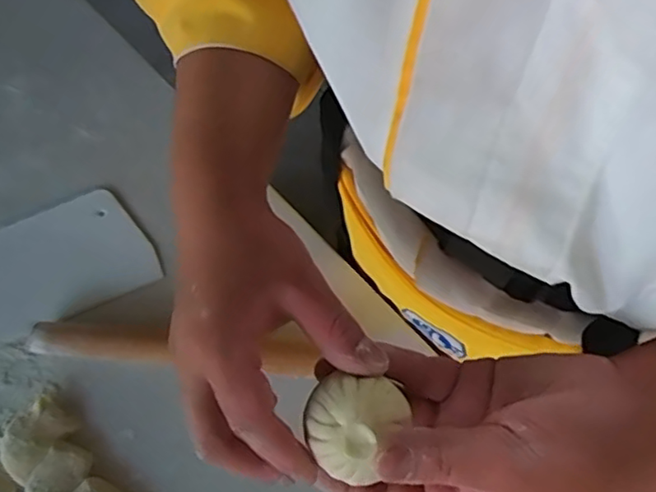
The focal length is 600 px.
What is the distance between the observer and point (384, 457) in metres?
0.24

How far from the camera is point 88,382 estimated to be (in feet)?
1.51

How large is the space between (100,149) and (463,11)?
0.45 meters

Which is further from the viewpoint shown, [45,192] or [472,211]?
[45,192]

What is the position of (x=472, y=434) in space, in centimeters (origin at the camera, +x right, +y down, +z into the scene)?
(5.7, 7.5, 23.9)

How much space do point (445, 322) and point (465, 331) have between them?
0.047 ft

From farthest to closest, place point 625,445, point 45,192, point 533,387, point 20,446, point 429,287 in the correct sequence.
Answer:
1. point 45,192
2. point 20,446
3. point 429,287
4. point 533,387
5. point 625,445

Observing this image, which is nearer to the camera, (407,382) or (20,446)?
(407,382)

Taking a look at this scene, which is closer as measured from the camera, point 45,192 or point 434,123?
point 434,123

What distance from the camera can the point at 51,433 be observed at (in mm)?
440

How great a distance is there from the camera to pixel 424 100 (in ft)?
0.72

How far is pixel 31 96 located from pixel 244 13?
1.166ft

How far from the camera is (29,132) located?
56.4 cm

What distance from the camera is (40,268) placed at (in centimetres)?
50.2

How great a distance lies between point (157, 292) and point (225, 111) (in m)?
0.22

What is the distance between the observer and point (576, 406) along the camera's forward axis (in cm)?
24.6

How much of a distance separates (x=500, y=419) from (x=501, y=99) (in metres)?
0.12

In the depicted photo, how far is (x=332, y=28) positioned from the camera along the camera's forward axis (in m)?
0.23

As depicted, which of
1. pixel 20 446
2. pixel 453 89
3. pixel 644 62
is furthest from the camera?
pixel 20 446

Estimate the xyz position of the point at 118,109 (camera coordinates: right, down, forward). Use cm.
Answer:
(-20.6, -13.4, 58.5)

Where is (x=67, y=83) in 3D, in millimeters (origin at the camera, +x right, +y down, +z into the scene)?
(-264, -164, 597)

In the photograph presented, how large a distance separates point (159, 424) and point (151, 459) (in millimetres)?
25

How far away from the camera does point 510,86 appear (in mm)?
213
